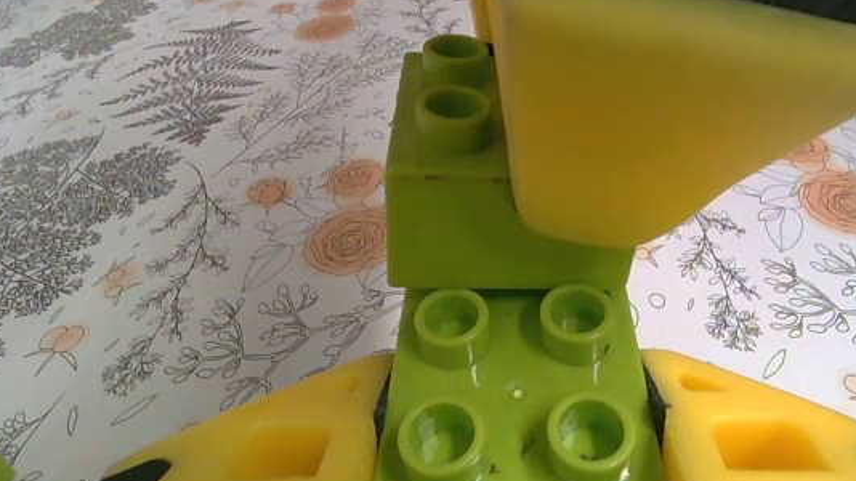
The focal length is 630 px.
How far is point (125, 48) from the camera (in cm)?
41.6
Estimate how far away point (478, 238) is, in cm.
8.1
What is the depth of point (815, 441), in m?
0.066
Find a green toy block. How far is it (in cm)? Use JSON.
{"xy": [521, 438], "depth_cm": 6.9}
